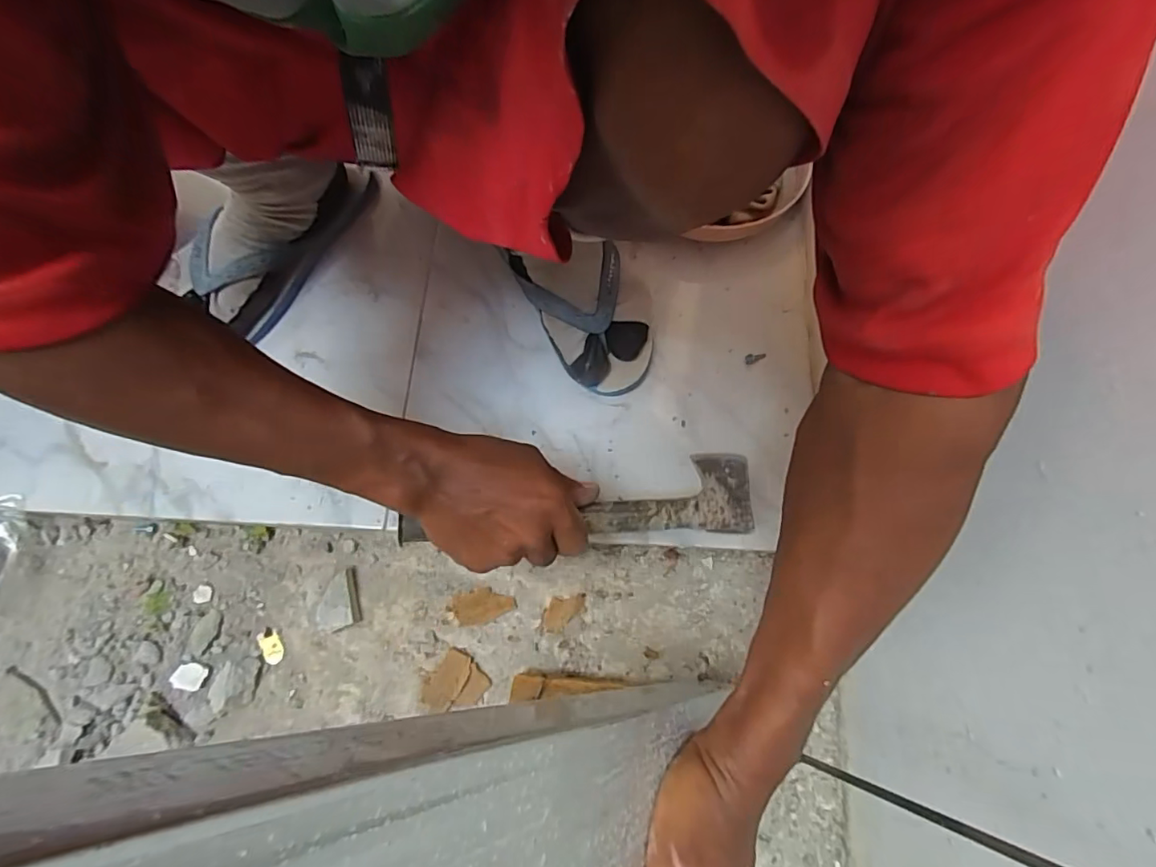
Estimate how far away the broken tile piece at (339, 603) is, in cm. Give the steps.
Edges: (338, 572), (338, 632)
Real size ~ 5.1 cm
Apparent size = 632 - 572 = 60 px
Focal length ~ 530 px
Depth = focal length * real size / apparent size = 530 * 5.1 / 60 = 45.0 cm
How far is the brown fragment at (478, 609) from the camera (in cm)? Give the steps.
Edges: (452, 615), (513, 597)
Real size ~ 5.4 cm
Apparent size = sqrt((513 - 452)**2 + (615 - 597)**2) = 64 px
Depth = focal length * real size / apparent size = 530 * 5.4 / 64 = 44.7 cm
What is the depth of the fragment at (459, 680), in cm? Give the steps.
Edges: (473, 657), (425, 710)
Real size ~ 5.8 cm
Apparent size = sqrt((473 - 425)**2 + (710 - 657)**2) = 72 px
Depth = focal length * real size / apparent size = 530 * 5.8 / 72 = 42.7 cm
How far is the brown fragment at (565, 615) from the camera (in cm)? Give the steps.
Edges: (543, 630), (584, 593)
Real size ~ 4.6 cm
Apparent size = sqrt((584 - 543)**2 + (630 - 593)**2) = 55 px
Depth = focal length * real size / apparent size = 530 * 4.6 / 55 = 44.3 cm
